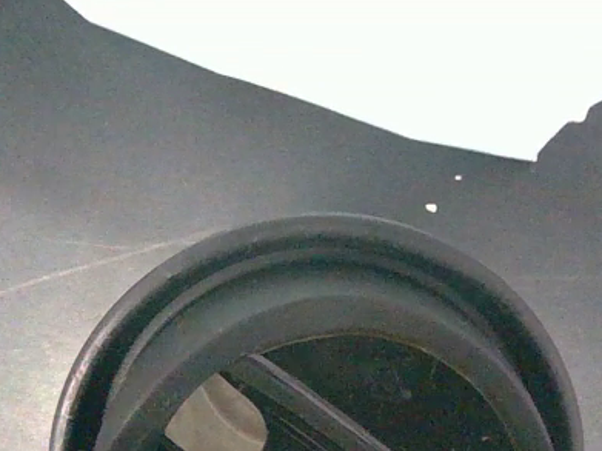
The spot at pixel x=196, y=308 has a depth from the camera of 9cm.
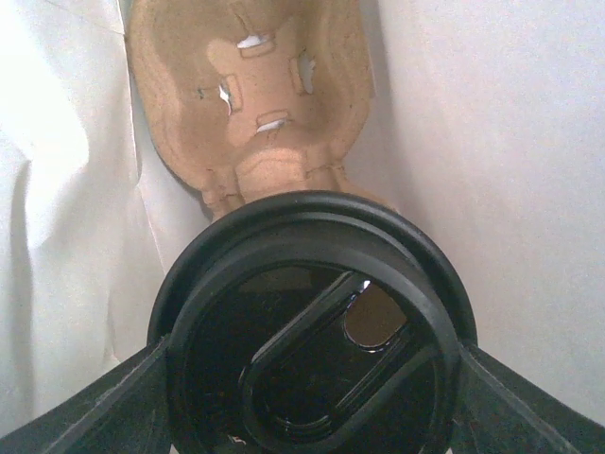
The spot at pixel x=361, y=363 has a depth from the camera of 9cm.
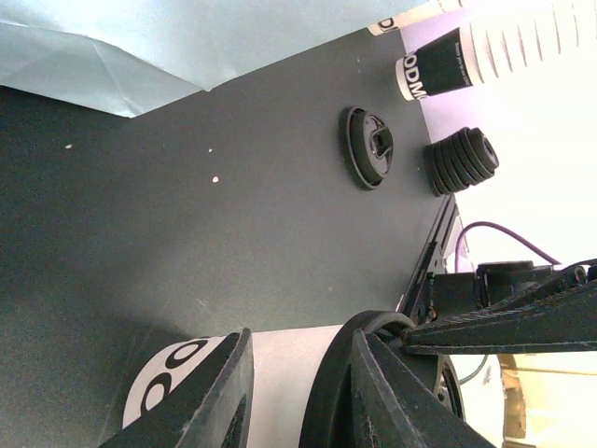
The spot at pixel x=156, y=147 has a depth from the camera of 19cm.
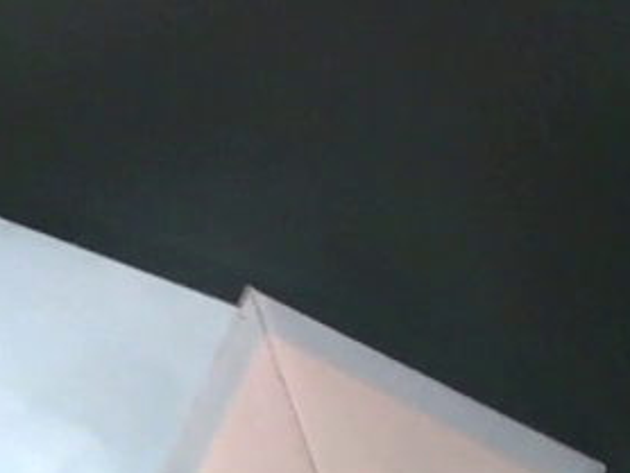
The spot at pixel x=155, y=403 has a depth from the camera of 27cm.
